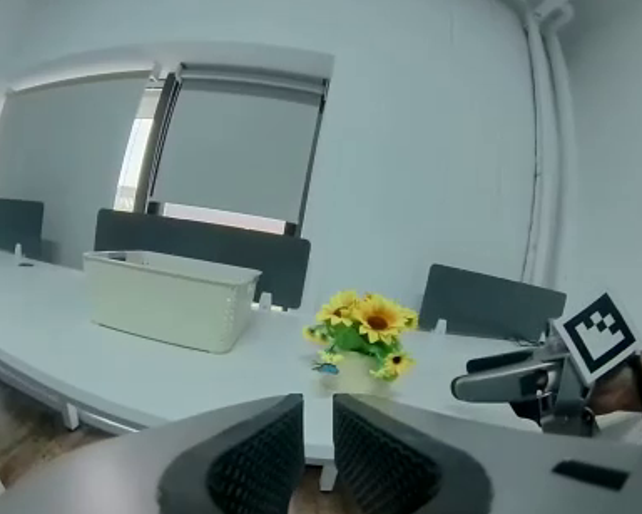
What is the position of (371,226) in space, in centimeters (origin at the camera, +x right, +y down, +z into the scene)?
(18.9, -11.3, 92.9)

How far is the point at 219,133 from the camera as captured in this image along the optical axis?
1.025 metres

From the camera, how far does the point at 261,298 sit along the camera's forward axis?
0.803 m

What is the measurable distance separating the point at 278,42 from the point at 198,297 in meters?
1.027

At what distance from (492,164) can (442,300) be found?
0.675 meters

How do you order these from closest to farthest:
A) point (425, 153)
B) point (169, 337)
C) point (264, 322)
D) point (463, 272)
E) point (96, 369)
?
1. point (96, 369)
2. point (169, 337)
3. point (264, 322)
4. point (463, 272)
5. point (425, 153)

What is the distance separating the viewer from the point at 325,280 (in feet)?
3.007

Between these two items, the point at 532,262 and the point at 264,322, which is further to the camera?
the point at 532,262

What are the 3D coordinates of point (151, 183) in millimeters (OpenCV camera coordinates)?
(-760, -341, 995)

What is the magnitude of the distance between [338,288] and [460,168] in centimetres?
71.8

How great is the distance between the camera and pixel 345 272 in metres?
0.924

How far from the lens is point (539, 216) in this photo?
96.1 centimetres

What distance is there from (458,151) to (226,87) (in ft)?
3.497

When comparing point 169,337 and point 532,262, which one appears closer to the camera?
point 169,337

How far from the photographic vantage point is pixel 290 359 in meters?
0.477

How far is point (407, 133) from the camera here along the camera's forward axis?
930 millimetres

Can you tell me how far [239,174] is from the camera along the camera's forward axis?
1043mm

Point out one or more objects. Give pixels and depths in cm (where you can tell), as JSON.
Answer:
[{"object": "flowers", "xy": [361, 323]}, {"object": "basket", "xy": [171, 298], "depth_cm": 41.0}]
